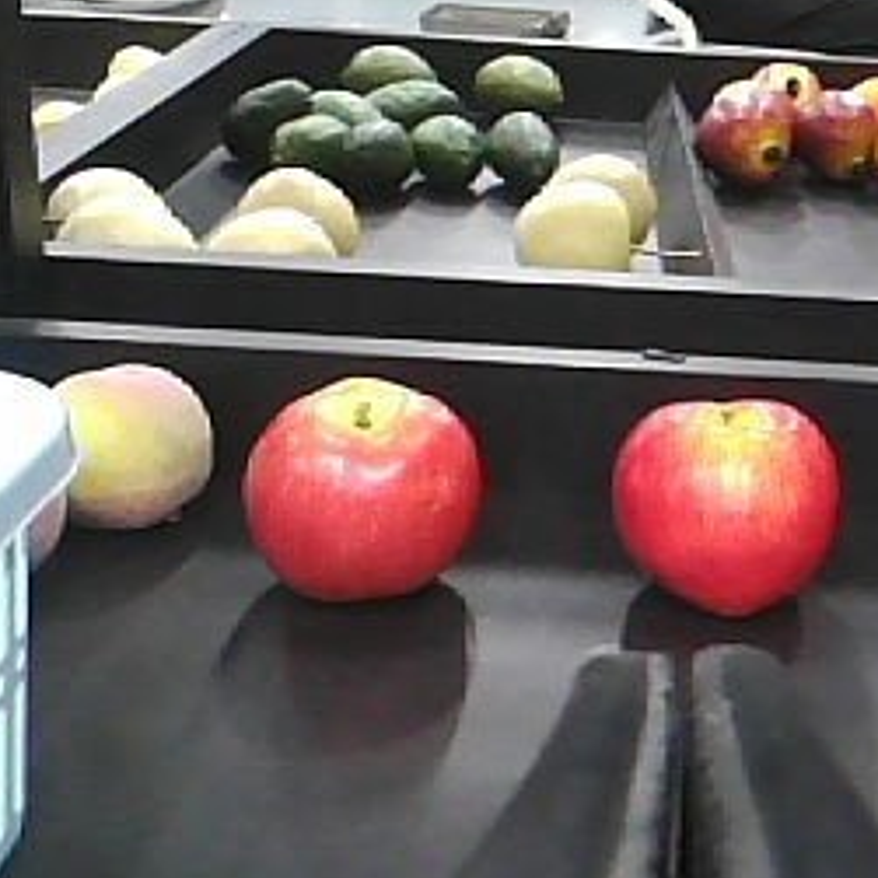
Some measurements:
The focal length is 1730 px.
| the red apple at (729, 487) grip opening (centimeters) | 9.5 |
